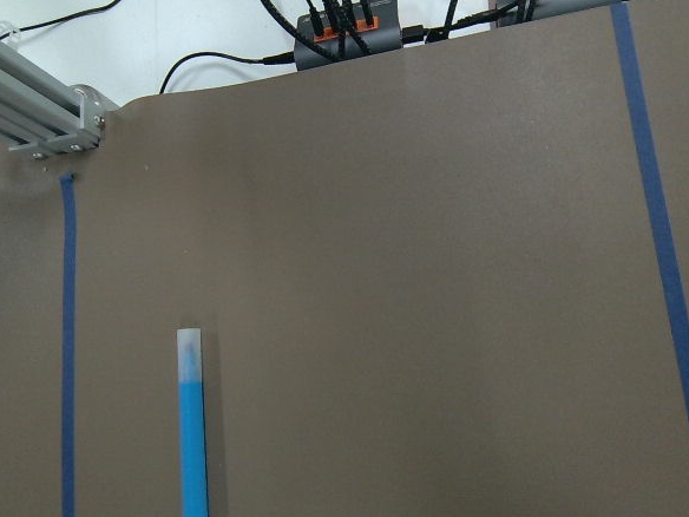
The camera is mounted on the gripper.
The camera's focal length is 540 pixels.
1. Give me the range from the camera to the spot at (504, 414).
[A] 1541 mm [B] 912 mm [C] 320 mm [D] 540 mm
[C] 320 mm
2. 300 mm — is the spot at (107, 294) closer than that to the camera?
[A] Yes [B] No
[B] No
3. Give me the depth of the spot at (263, 501).
[A] 160 mm [B] 35 mm [C] 74 mm [D] 344 mm
[D] 344 mm
4. Does the gap between the lens and the spot at (437, 221) exceed 200 mm?
[A] No [B] Yes
[B] Yes
5. What's the range from the camera to the spot at (321, 290)?
[A] 361 mm [B] 215 mm
[A] 361 mm
